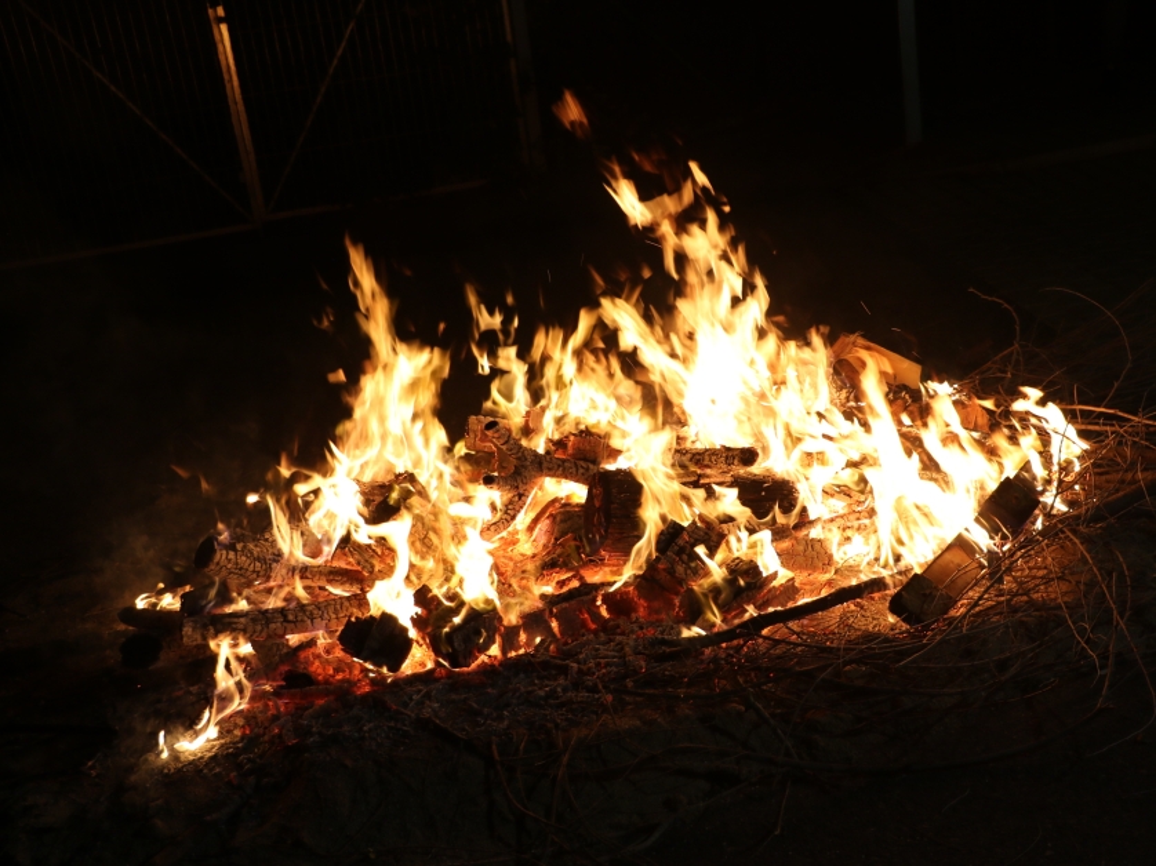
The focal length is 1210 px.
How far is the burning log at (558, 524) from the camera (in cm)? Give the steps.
Edges: (527, 527), (583, 527)
Real size ≈ 20.6 cm
Size in the image = 583 - 527 = 56 px
Depth = focal length * real size / size in the image = 1210 * 20.6 / 56 = 445.1 cm
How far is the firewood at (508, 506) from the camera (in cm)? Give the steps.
Edges: (537, 479), (485, 539)
Real size ≈ 29.6 cm
Size in the image = sqrt((537 - 485)^2 + (539 - 479)^2) = 79 px
Depth = focal length * real size / size in the image = 1210 * 29.6 / 79 = 453.4 cm
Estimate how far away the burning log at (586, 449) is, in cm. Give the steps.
Edges: (552, 441), (621, 452)
Real size ≈ 27.4 cm
Size in the image = sqrt((621 - 552)^2 + (452 - 441)^2) = 70 px
Depth = focal length * real size / size in the image = 1210 * 27.4 / 70 = 473.6 cm
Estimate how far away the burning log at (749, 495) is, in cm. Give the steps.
Edges: (703, 487), (798, 494)
Real size ≈ 35.4 cm
Size in the image = sqrt((798 - 703)^2 + (494 - 487)^2) = 95 px
Depth = focal length * real size / size in the image = 1210 * 35.4 / 95 = 450.9 cm
